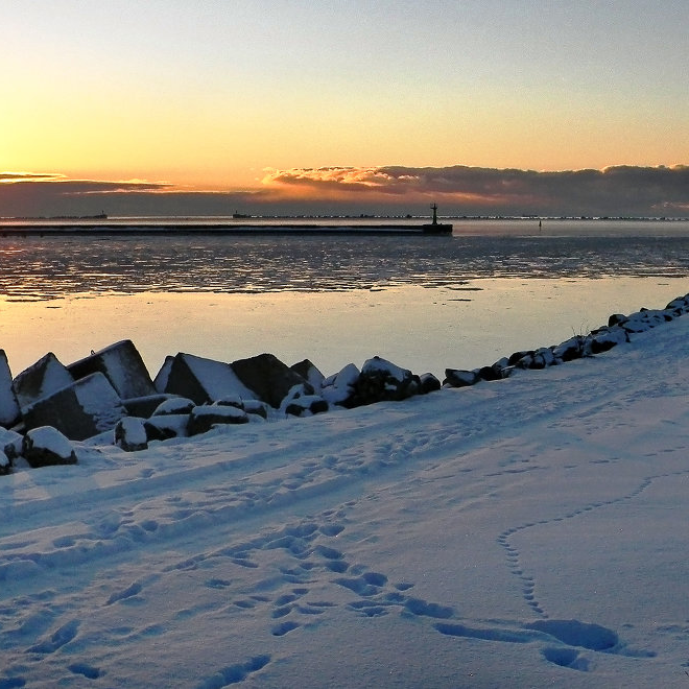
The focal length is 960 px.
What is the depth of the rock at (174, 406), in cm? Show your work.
Opposite edges: (155, 409), (196, 404)
Actual size ≈ 34.8 cm
Size in the image = √((196 − 155)² + (409 − 404)²) = 41 px
Distance = focal length × actual size ÷ size in the image = 960 × 34.8 ÷ 41 = 814.8 cm
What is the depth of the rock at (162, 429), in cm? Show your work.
Opposite edges: (144, 426), (187, 420)
Actual size ≈ 32.8 cm
Size in the image = √((187 − 144)² + (426 − 420)²) = 43 px
Distance = focal length × actual size ÷ size in the image = 960 × 32.8 ÷ 43 = 732.3 cm
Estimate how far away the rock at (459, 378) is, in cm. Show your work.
Opposite edges: (444, 377), (480, 380)
Actual size ≈ 36.5 cm
Size in the image = √((480 − 444)² + (380 − 377)²) = 36 px
Distance = focal length × actual size ÷ size in the image = 960 × 36.5 ÷ 36 = 973.3 cm
